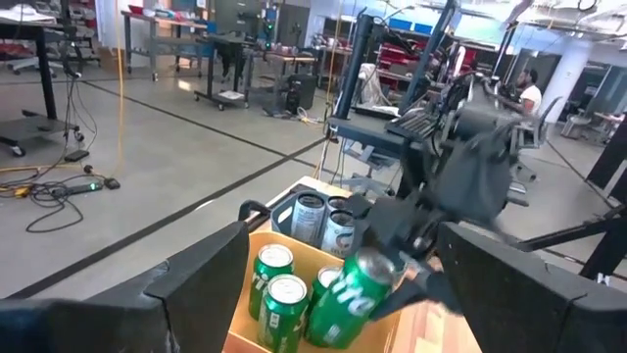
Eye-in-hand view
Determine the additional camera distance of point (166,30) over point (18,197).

3.02 m.

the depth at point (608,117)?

4.42 m.

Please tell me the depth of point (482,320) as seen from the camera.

0.08 m.

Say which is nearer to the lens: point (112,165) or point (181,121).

Point (112,165).

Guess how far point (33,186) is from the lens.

2.09 m.

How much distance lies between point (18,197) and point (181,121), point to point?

1.99 m.

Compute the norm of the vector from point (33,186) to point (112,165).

0.56 m.

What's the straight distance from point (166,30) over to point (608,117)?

6.71 m.

